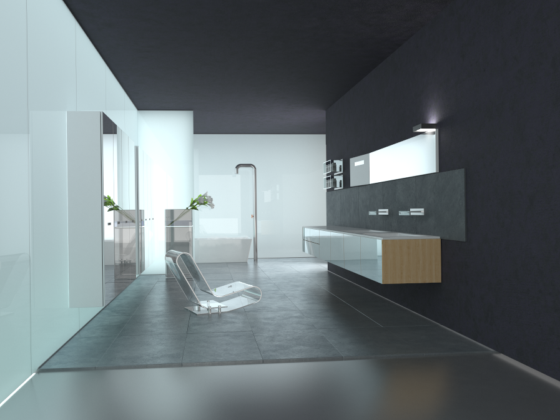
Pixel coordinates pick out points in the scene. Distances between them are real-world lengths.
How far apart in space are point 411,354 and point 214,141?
12.1 m

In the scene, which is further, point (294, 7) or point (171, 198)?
point (171, 198)

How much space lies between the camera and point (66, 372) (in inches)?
194

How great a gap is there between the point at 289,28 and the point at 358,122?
3.49 m

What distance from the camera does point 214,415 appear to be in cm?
387

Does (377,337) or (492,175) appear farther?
(377,337)

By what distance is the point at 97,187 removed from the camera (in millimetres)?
6201

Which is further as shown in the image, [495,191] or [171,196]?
[171,196]

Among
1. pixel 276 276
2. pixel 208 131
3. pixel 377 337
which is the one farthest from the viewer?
pixel 208 131

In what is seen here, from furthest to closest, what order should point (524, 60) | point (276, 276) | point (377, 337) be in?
point (276, 276), point (377, 337), point (524, 60)

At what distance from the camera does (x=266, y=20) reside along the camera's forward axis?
689cm

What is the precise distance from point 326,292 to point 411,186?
9.18 feet

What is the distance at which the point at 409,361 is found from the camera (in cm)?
527

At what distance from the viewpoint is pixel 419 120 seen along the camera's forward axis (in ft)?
24.3

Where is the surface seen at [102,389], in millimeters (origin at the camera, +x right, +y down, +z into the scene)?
(-1442, 1462, 4456)

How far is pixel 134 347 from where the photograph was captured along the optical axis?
5784 millimetres

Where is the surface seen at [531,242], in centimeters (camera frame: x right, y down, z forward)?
(220, 28, 491)

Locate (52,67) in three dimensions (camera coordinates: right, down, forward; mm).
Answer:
(-2337, -1470, 5633)

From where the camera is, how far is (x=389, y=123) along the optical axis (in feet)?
28.2

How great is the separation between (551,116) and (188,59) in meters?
5.59

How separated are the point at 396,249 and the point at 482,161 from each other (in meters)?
1.52

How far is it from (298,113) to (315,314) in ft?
23.1

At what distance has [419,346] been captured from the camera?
5752 millimetres
